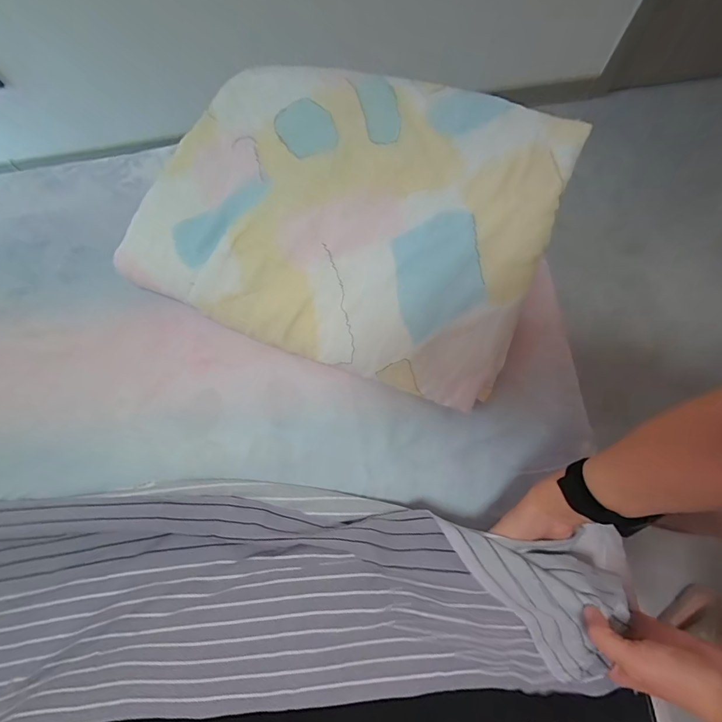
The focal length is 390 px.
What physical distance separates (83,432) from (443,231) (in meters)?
0.61

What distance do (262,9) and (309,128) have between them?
286 mm

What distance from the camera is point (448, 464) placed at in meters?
0.56

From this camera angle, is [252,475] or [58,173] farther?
[58,173]

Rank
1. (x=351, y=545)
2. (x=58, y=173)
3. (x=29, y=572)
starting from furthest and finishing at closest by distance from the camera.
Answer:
1. (x=58, y=173)
2. (x=29, y=572)
3. (x=351, y=545)

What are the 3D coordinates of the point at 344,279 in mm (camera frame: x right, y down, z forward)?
(-22, -111, 527)

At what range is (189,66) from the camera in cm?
89.7

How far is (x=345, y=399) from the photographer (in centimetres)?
58.3

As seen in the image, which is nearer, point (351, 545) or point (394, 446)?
point (351, 545)

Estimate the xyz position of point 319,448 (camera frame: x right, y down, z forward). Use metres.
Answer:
(-0.061, 0.131, 0.575)

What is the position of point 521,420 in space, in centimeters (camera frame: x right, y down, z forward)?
(23.3, 8.6, 56.0)

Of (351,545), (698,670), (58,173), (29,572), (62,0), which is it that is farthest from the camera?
(62,0)

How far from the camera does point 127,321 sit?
2.055 ft

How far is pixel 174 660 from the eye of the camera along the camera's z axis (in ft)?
1.66

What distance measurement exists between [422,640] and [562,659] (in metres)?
0.18

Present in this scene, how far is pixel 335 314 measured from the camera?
537 millimetres

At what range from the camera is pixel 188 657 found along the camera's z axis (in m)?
0.51

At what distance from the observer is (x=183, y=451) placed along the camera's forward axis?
57.5cm

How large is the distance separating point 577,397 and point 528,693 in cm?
38.2

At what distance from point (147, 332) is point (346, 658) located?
55.5 centimetres

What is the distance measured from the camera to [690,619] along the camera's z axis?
0.87m

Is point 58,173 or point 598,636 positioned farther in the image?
point 58,173

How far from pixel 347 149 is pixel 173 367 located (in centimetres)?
42.9
